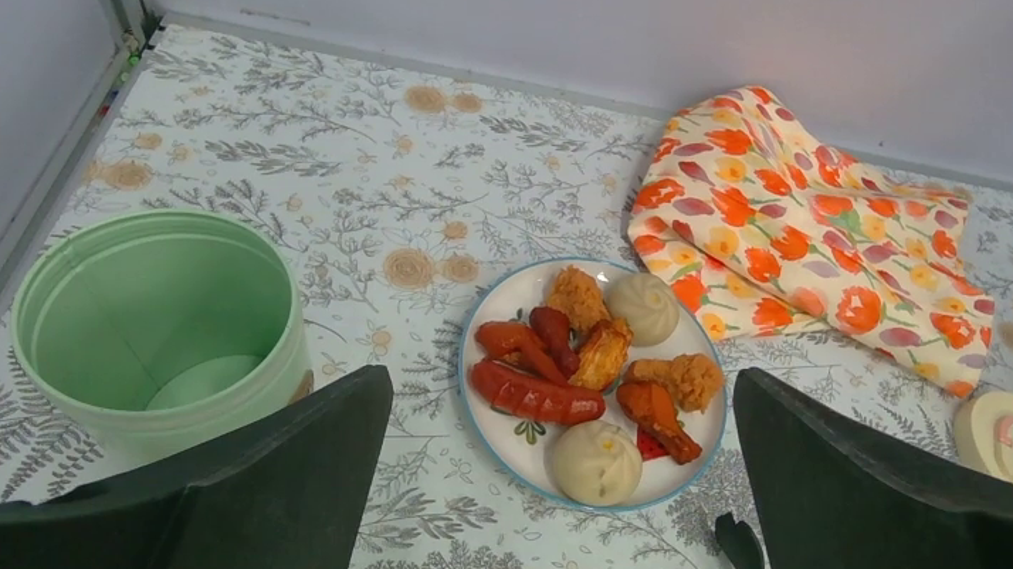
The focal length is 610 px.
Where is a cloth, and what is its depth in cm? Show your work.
Pixel: (792, 244)
Endpoints: (651, 166), (986, 349)
Apparent size = √((986 - 651)² + (349 - 166)²) = 382 px
Actual size ≈ 34.4 cm
Distance = focal length · actual size / apparent size = 610 · 34.4 / 382 = 54.9 cm
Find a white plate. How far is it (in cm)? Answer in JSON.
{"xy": [517, 436], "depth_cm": 42.3}
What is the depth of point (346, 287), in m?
0.46
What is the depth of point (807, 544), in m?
0.10
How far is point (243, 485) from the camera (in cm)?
8.2
